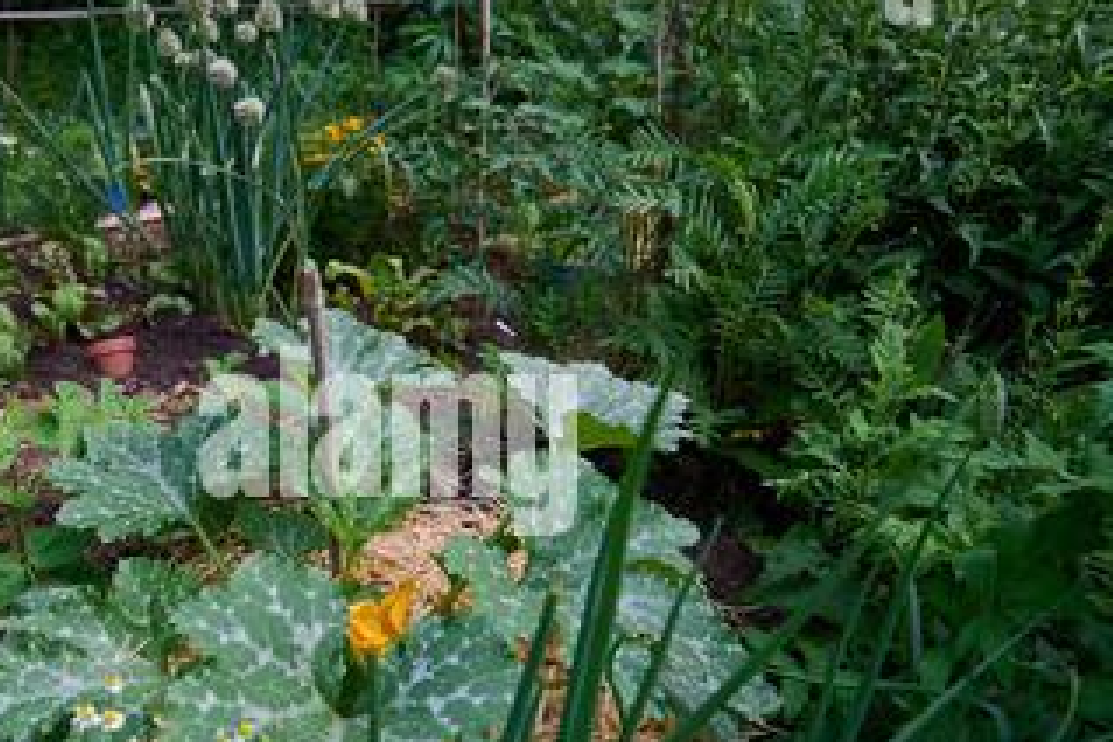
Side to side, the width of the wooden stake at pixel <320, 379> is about 0.02 metres.
